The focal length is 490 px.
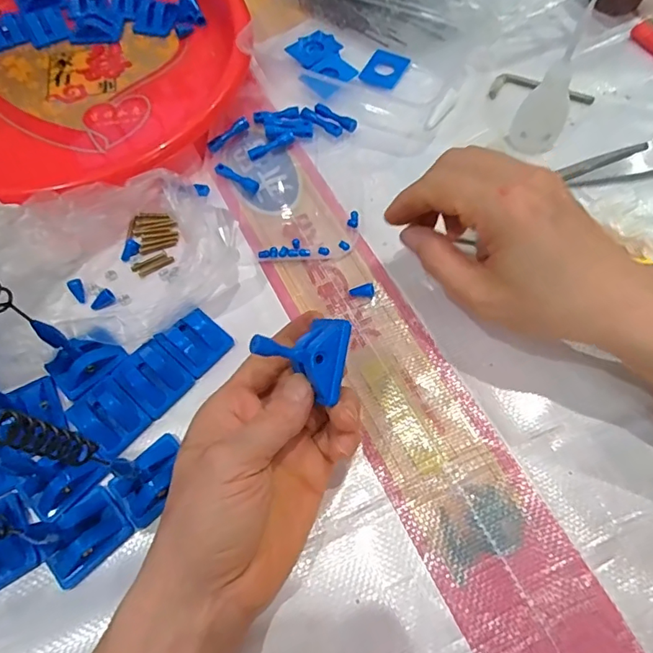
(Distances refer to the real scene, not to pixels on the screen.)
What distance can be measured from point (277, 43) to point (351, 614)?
447 millimetres

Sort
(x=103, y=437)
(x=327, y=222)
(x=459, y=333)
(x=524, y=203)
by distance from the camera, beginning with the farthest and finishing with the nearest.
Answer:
(x=327, y=222), (x=459, y=333), (x=103, y=437), (x=524, y=203)

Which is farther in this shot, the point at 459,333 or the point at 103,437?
the point at 459,333

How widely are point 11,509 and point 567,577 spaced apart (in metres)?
0.30

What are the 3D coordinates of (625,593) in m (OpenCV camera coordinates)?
(0.152, 0.136, 0.249)

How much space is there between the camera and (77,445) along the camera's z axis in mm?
289

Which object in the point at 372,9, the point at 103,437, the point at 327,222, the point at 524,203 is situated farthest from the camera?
the point at 372,9

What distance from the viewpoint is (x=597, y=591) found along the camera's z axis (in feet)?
0.81

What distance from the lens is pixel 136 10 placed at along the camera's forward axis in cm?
45.3

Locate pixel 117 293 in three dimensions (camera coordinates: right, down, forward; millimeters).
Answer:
(-143, -23, 335)

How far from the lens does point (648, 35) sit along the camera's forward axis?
0.41 meters

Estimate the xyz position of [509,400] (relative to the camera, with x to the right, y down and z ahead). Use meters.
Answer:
(0.110, 0.045, 0.294)

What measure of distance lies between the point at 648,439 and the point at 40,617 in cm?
34.7

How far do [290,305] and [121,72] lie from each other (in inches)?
10.90

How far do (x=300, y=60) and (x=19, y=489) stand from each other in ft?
1.26

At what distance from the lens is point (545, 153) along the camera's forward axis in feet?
1.25

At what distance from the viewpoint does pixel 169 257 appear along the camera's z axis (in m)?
0.35

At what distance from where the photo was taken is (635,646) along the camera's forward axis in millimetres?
239

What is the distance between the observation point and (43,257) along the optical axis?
0.33 meters

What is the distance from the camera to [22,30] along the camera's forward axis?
1.449 ft

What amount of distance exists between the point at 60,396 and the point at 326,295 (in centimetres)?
18.0

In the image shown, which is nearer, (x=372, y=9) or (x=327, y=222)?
(x=327, y=222)

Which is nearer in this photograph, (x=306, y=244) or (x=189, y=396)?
(x=189, y=396)
